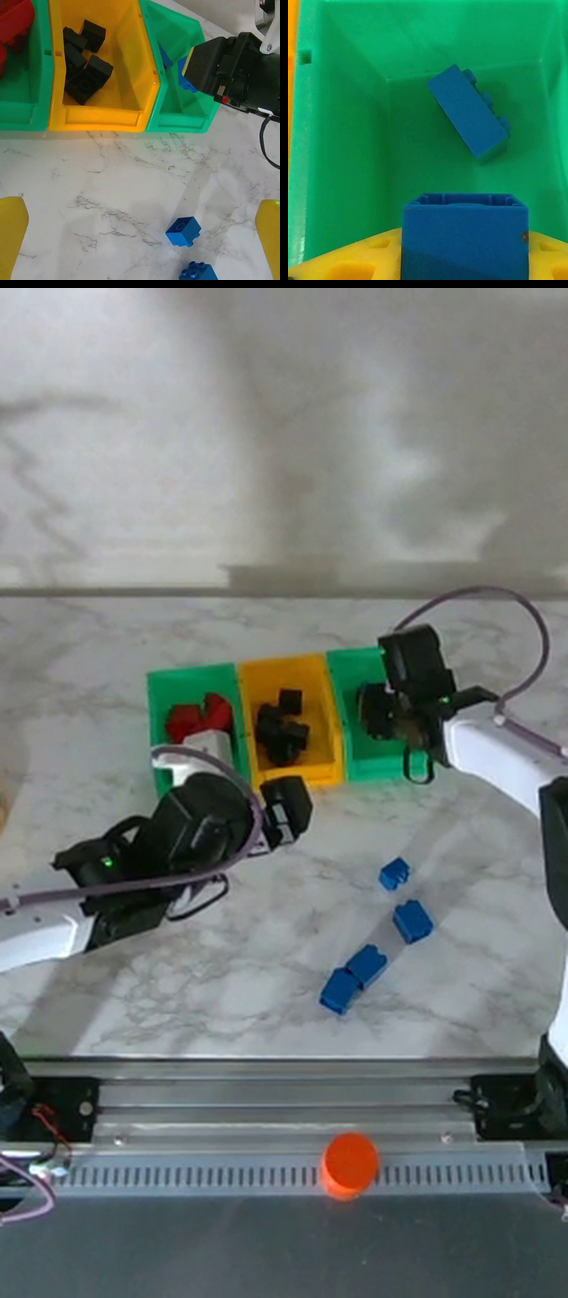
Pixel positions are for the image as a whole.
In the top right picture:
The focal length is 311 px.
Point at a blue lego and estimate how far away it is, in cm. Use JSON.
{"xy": [465, 252], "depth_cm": 7.2}
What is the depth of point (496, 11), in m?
0.144
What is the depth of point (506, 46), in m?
0.174
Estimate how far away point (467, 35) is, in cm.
16.0
